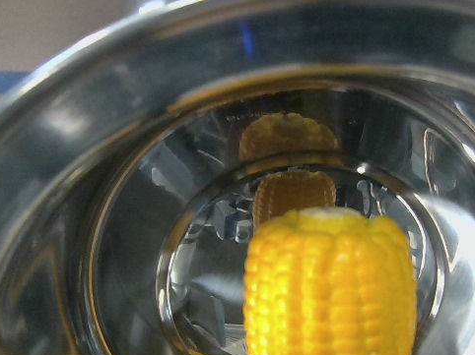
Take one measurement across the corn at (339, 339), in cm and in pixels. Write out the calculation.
Real size: about 5.1 cm
Edges: (246, 339), (412, 339)
Apparent size = 412 - 246 = 166 px
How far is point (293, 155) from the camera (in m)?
0.222
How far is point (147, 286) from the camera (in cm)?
22.9
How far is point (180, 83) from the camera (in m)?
0.099
